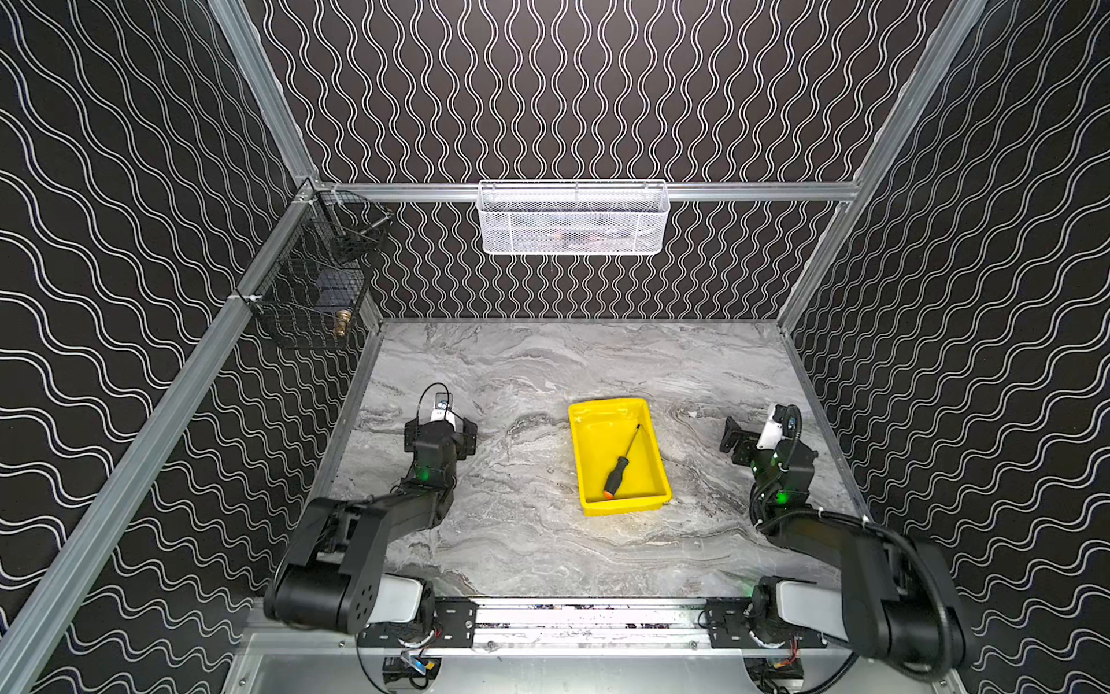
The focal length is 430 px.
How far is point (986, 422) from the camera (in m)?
0.661
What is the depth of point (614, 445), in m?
0.967
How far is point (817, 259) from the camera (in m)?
1.079
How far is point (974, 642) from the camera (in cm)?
41.4
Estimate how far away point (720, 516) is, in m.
0.885
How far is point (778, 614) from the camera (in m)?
0.651
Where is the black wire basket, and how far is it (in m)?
(311, 291), 0.958 m
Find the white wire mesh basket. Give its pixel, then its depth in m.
(581, 218), 0.614 m
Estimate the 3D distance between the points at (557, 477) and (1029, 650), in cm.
75.3
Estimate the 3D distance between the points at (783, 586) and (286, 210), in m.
1.127
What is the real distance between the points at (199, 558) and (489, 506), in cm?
47.0
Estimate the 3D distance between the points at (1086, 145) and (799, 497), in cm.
58.0
